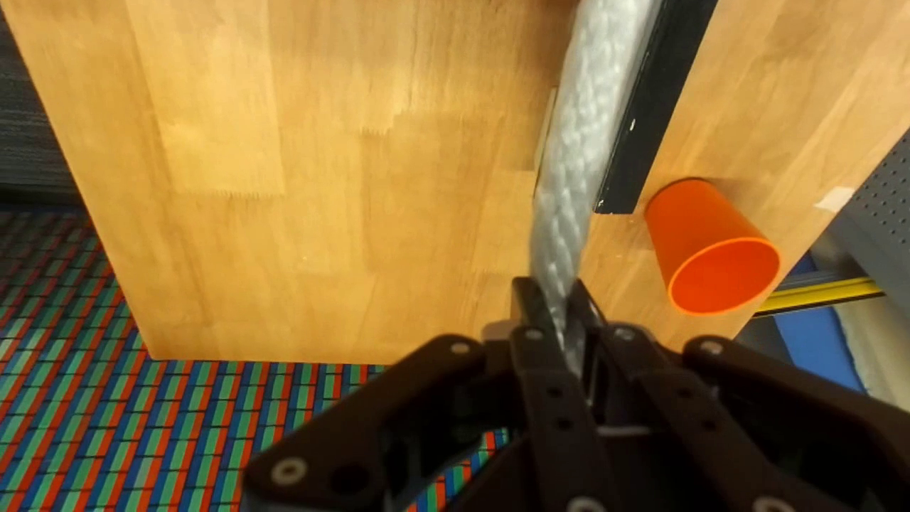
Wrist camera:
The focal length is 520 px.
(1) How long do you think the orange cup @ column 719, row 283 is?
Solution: 10.3 centimetres.
